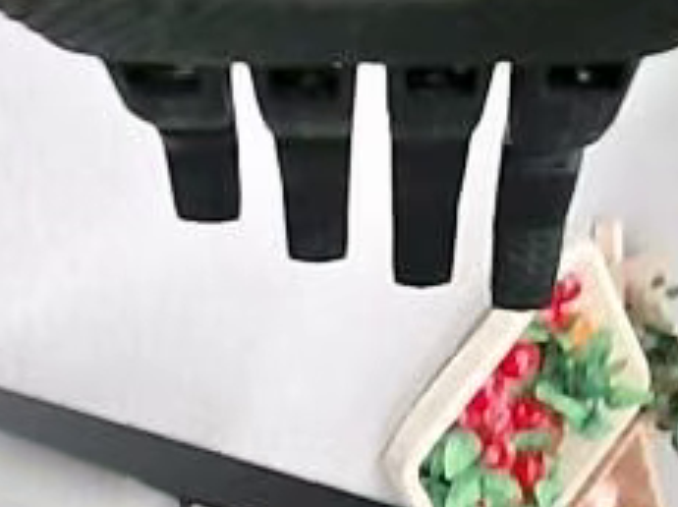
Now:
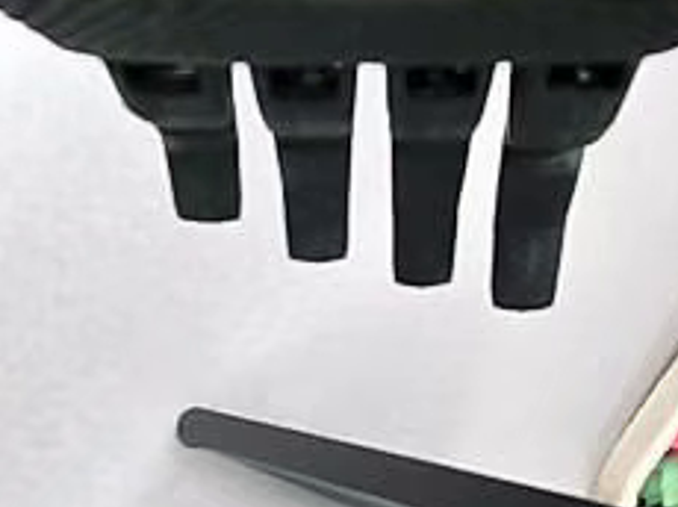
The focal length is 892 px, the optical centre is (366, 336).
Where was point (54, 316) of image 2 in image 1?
out of view
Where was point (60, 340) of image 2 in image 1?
out of view
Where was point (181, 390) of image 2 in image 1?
out of view
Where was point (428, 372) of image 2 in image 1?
[210, 341]
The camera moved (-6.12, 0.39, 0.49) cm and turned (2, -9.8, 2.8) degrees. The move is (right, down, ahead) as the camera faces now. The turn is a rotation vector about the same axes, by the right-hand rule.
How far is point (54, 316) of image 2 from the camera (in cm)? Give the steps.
Same point in image 1: out of view, so can't triangulate
Depth ≈ 62.5 cm
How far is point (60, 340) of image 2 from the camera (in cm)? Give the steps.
Same point in image 1: out of view, so can't triangulate
Depth ≈ 62.7 cm
